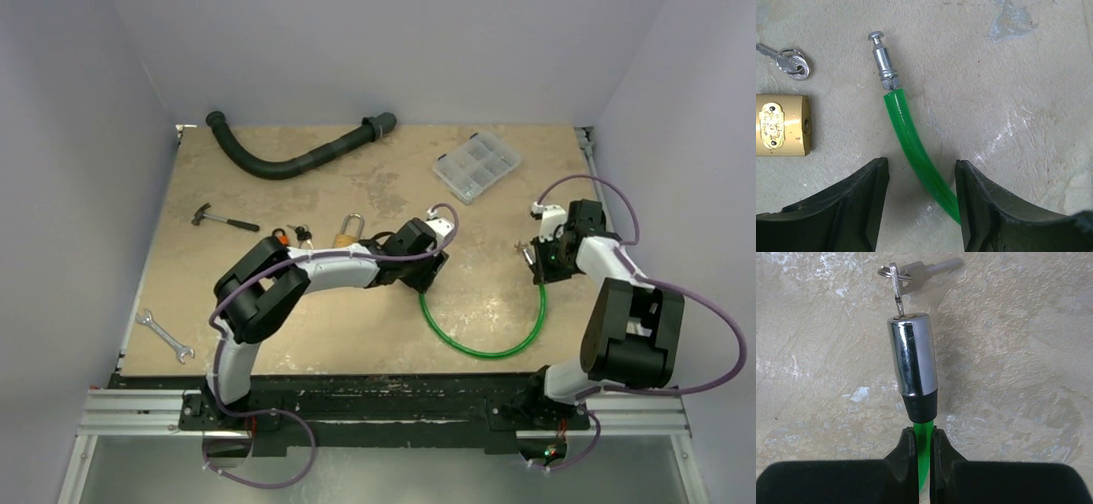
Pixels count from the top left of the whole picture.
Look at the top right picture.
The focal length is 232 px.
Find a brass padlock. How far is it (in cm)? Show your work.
Position in the image: (778, 125)
Edge pixels: (757, 94), (757, 155)
Size in pixels = 155 − 94 = 61 px
Physical size ≈ 3.5 cm
Distance = focal length × physical size ÷ size in pixels = 232 × 3.5 ÷ 61 = 13.3 cm
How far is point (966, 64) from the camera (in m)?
0.150
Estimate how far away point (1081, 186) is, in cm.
16.8
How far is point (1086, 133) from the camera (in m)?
0.164
